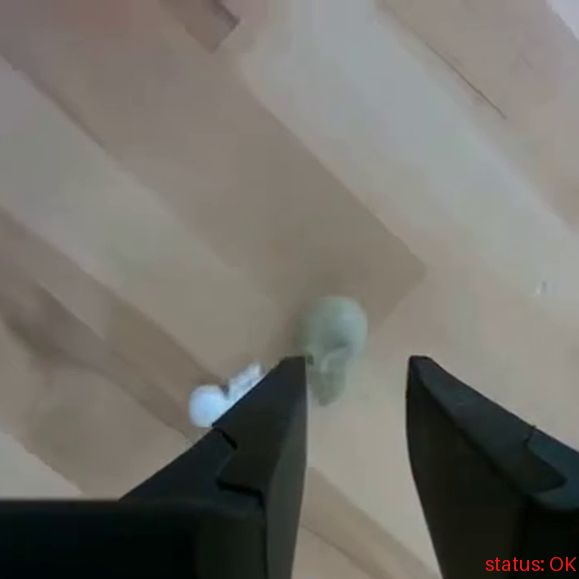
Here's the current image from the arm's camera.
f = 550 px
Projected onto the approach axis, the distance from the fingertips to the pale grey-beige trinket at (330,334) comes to 69 mm.
